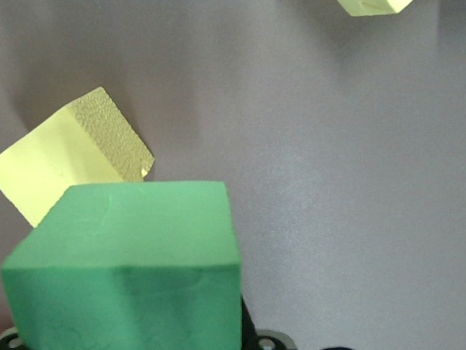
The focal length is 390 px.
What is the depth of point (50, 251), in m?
0.100
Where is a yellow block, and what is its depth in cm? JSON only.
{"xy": [67, 165], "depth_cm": 20.0}
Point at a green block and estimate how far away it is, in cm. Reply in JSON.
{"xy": [126, 293], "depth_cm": 9.4}
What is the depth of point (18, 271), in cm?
9.4
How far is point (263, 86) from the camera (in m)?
0.233
